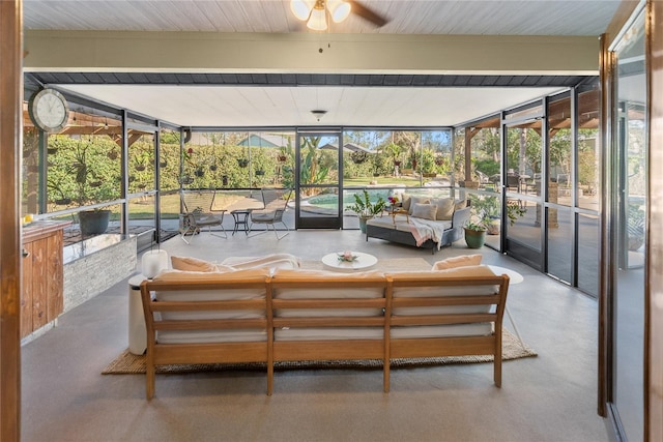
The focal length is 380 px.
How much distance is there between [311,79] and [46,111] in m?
2.86

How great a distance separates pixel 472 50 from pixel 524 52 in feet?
1.48

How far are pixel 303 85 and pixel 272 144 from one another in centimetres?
517

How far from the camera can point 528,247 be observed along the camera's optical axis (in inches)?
223

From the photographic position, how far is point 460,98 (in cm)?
542

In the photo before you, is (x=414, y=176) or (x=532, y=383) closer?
(x=532, y=383)

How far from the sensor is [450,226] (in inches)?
267

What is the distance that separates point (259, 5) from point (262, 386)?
8.42 ft

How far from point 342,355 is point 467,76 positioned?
295 cm

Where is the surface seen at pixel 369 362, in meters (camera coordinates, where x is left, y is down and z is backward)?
(-0.26, 0.99, -2.63)

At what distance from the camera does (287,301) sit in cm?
219

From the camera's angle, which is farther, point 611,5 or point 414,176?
point 414,176

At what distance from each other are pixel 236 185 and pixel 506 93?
6079mm

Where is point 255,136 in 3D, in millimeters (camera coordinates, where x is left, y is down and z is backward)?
(1800, -2008, -8891)

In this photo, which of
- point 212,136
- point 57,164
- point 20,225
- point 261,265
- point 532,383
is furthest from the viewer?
point 212,136

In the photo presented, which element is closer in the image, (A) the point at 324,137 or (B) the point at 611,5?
(B) the point at 611,5

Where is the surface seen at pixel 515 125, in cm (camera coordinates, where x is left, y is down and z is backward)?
(-291, -151, -595)

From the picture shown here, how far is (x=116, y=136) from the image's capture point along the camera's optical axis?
5879 mm

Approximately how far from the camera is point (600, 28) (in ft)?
9.96

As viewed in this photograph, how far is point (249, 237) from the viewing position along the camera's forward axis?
7.85 meters

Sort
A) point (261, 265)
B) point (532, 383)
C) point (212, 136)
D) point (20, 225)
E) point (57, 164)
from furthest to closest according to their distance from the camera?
point (212, 136), point (57, 164), point (261, 265), point (532, 383), point (20, 225)

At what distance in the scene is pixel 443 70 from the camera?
10.7ft

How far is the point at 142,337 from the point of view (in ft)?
8.98
